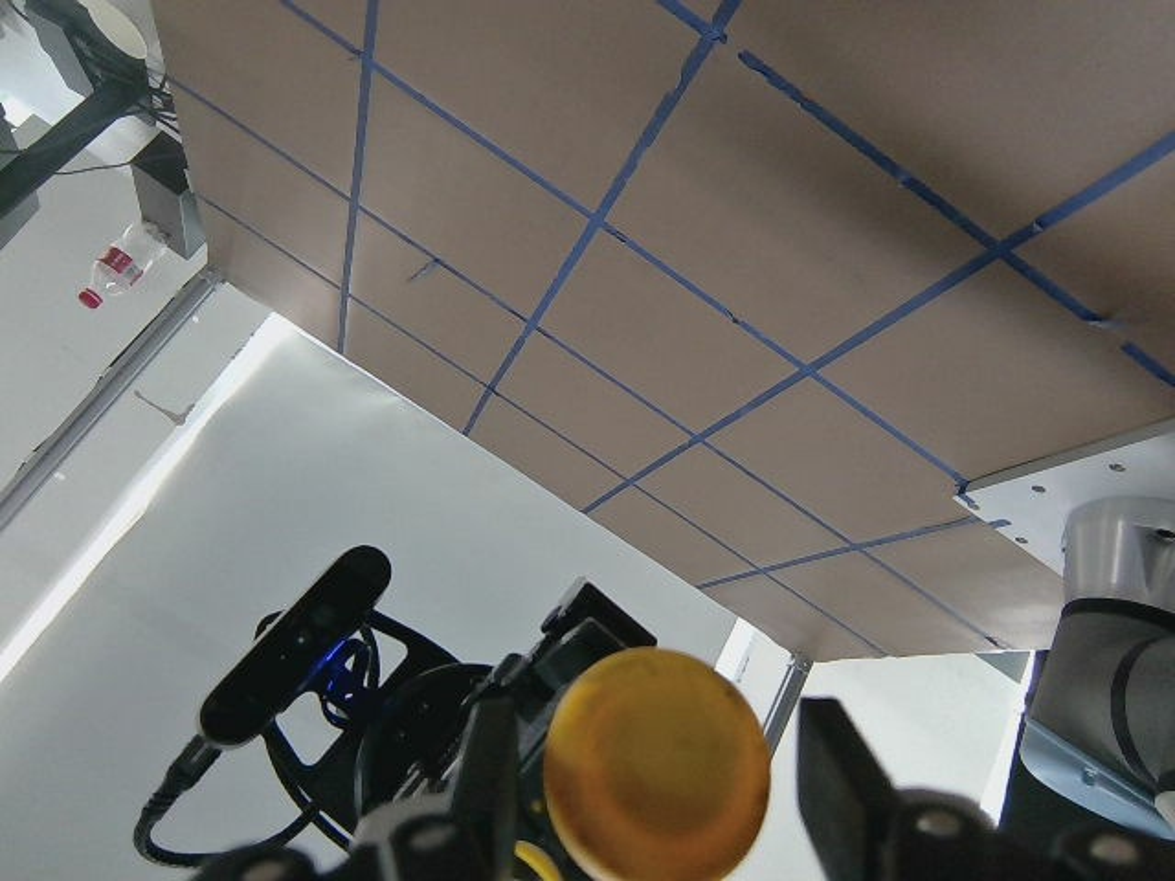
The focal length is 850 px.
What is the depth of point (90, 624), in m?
2.100
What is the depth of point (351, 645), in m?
0.328
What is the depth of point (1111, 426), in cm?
65.9
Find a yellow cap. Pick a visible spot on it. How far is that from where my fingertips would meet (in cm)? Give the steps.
Where the fingertips would meet: at (654, 748), depth ≈ 16.0 cm
Yellow cap: at (658, 760), depth ≈ 13.7 cm
Forward = object depth − fingertip depth = 13.7 − 16.0 = -2.3 cm
Right of the fingertips ≈ -0.1 cm
Down from the fingertips ≈ -0.6 cm
Distance = √(forward² + right² + down²) = √((-2.3)² + (-0.1)² + (-0.6)²) = 2.4 cm
